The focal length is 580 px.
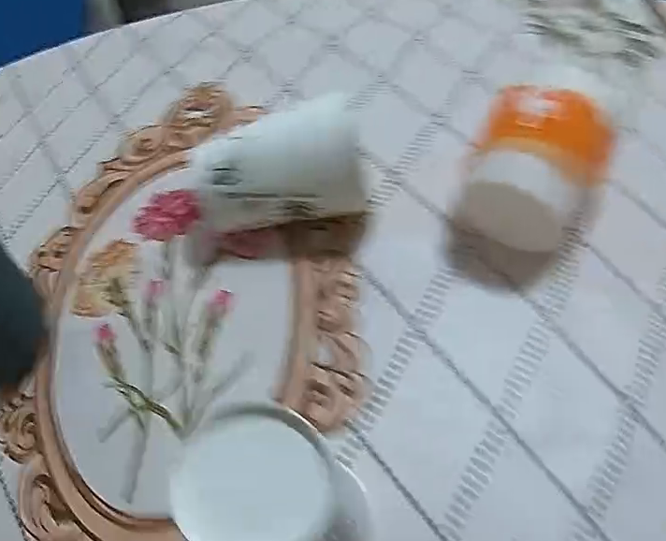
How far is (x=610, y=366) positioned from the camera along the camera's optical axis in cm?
26.4

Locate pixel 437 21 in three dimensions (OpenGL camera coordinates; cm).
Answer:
(8.1, 21.7, -45.8)

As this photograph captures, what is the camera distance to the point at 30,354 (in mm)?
294

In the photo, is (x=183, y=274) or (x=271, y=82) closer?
(x=183, y=274)

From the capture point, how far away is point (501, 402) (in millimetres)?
260

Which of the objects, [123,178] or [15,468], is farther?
[123,178]

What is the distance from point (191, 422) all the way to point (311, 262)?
0.107 m

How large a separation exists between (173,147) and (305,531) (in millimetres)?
304

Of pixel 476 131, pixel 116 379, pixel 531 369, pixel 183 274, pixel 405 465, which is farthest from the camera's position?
pixel 476 131

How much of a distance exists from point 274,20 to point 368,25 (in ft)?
0.274

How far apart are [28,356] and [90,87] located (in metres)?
0.265

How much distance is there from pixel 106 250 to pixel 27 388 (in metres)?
0.096

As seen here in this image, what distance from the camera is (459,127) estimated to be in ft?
1.224

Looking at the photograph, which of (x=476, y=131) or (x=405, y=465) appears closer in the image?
(x=405, y=465)

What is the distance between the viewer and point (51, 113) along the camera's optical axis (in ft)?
1.454

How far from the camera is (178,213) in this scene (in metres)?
0.350

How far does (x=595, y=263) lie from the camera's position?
11.88 inches

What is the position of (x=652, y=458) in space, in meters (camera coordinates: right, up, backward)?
(0.153, -0.084, -0.234)

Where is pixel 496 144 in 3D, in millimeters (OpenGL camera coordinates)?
(81, 67, -284)

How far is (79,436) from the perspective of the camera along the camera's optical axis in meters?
0.271

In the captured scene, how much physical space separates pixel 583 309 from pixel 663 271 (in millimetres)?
63

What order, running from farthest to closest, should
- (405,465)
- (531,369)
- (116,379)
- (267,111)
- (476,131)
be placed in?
(267,111)
(476,131)
(116,379)
(531,369)
(405,465)

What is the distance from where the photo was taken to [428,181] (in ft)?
1.131
